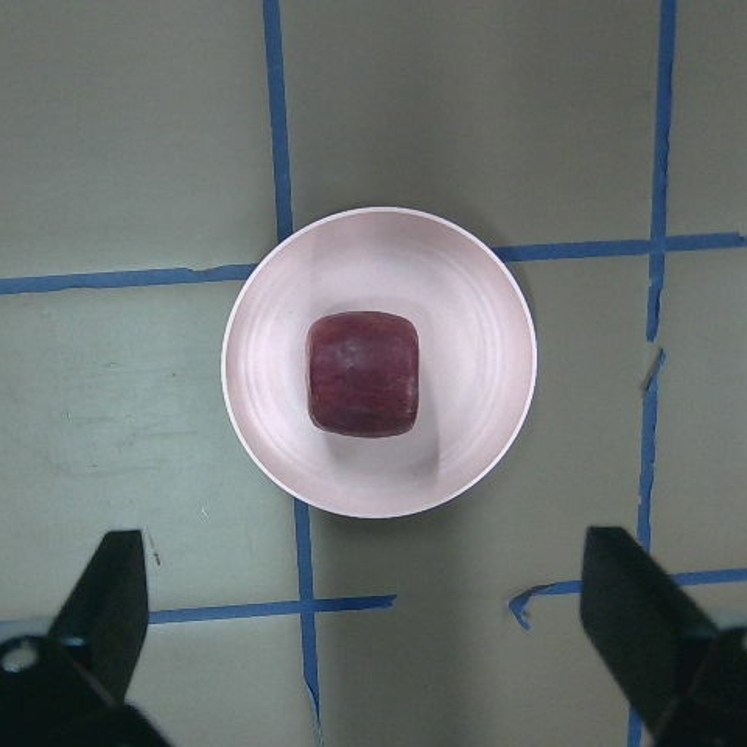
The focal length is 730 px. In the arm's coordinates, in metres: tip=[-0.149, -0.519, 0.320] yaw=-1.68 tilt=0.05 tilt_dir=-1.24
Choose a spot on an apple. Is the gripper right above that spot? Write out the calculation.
Apple: at (363, 372)
Where the gripper would land: (319, 359)
Gap right in the image ≈ 0.024 m
Gap up in the image ≈ -0.006 m
Image right, in the arm's axes = (cos(yaw), sin(yaw)) = (cos(-1.68), sin(-1.68)) = (-0.109, -0.994)
Image up, in the arm's axes = (-sin(yaw), cos(yaw)) = (0.994, -0.109)
Move = gap right × image right + gap up × image up = 0.024 × (-0.109, -0.994) + (-0.006) × (0.994, -0.109) = (-0.009, -0.023) m
Target = tip + move = (-0.149, -0.519) + (-0.009, -0.023) = (-0.158, -0.542) m
Length of the move = √((-0.009)² + (-0.023)²) = 0.025 m
Lined up (within 0.02 m)? 0.025 ≥ 0.02, so no
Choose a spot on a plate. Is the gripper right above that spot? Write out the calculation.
Plate: at (268, 428)
Where the gripper would land: (319, 359)
Gap right in the image ≈ -0.031 m
Gap up in the image ≈ -0.055 m
Image right, in the arm's axes = (cos(yaw), sin(yaw)) = (cos(-1.68), sin(-1.68)) = (-0.109, -0.994)
Image up, in the arm's axes = (-sin(yaw), cos(yaw)) = (0.994, -0.109)
Move = gap right × image right + gap up × image up = -0.031 × (-0.109, -0.994) + (-0.055) × (0.994, -0.109) = (-0.051, 0.037) m
Target = tip + move = (-0.149, -0.519) + (-0.051, 0.037) = (-0.200, -0.482) m
Length of the move = √((-0.051)² + 0.037²) = 0.063 m
Lined up (within 0.02 m)? 0.063 ≥ 0.02, so no
